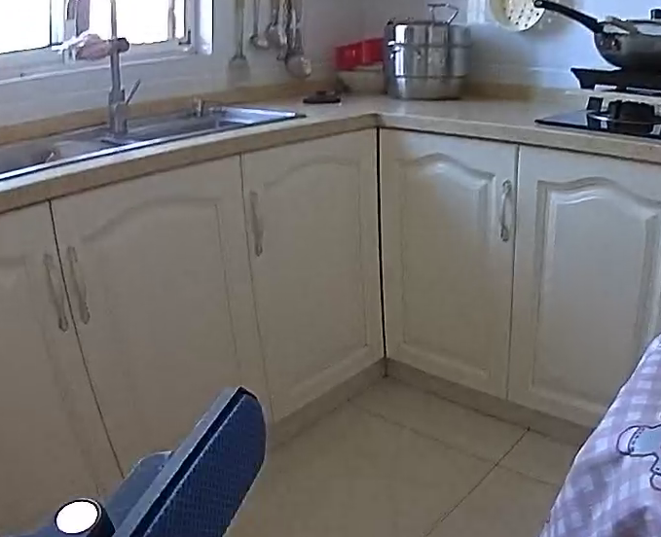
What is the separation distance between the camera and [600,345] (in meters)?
1.244

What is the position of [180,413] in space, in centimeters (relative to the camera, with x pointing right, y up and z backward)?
(-33.9, -31.2, -126.5)

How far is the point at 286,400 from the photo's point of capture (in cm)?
149.6

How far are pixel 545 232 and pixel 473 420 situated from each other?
57.5 centimetres

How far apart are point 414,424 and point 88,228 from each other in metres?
0.971

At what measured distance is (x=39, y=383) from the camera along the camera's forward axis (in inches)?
39.72

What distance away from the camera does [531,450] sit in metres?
1.399

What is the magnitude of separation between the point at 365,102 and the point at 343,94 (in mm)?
232

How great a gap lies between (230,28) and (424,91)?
0.649 meters

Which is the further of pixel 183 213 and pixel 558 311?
pixel 558 311

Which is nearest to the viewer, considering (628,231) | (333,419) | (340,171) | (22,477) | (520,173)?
(22,477)

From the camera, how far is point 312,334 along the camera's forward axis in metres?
1.517

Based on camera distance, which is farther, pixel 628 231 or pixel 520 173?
pixel 520 173

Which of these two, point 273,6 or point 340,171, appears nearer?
point 340,171

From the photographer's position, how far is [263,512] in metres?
1.298

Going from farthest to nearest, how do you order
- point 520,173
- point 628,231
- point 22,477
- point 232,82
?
point 232,82, point 520,173, point 628,231, point 22,477

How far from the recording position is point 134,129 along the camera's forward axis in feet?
4.793

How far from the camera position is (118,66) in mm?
1406

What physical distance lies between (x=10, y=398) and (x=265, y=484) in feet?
2.133

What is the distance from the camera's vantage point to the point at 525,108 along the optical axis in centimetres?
153.4

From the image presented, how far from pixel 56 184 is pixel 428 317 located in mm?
1010

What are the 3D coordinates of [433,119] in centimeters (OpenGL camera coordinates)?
(23.6, 35.2, -137.3)

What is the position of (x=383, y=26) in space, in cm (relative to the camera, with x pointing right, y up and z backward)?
(16.3, 88.7, -209.6)
